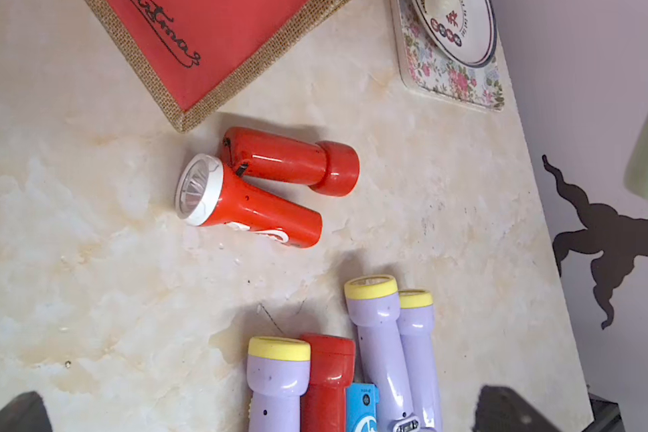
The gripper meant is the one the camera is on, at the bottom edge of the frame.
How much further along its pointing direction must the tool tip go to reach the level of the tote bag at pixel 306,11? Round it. 18 cm.
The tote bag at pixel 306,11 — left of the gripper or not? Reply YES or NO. NO.
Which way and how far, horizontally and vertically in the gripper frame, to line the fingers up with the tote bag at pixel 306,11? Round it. Right: 2 cm and up: 5 cm.
